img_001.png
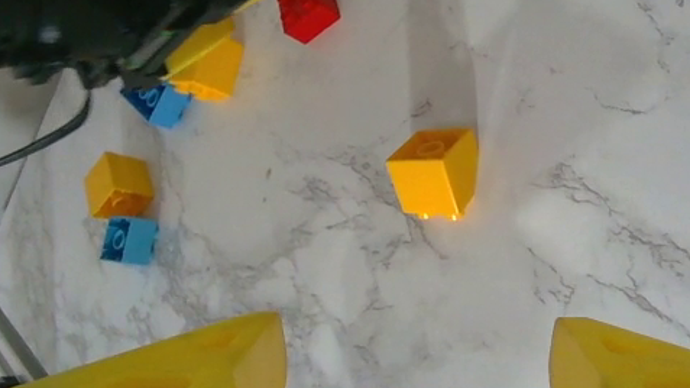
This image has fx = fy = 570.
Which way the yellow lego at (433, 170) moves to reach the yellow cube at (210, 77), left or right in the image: left.
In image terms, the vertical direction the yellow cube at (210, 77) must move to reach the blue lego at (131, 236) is down.
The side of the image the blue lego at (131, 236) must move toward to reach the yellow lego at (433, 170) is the right.
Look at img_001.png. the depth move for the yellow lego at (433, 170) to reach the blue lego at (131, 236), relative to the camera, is farther
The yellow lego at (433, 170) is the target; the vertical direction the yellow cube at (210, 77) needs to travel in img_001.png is down.
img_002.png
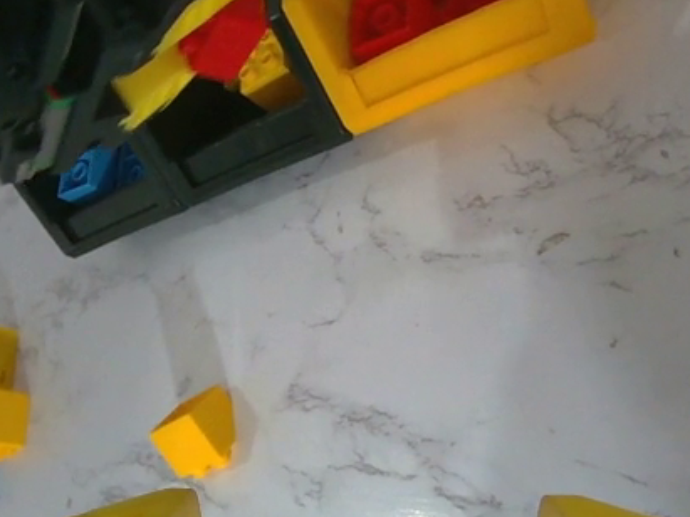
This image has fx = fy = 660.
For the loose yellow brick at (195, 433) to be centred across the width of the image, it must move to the right.
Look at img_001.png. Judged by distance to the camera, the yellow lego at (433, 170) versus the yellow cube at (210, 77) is closer.
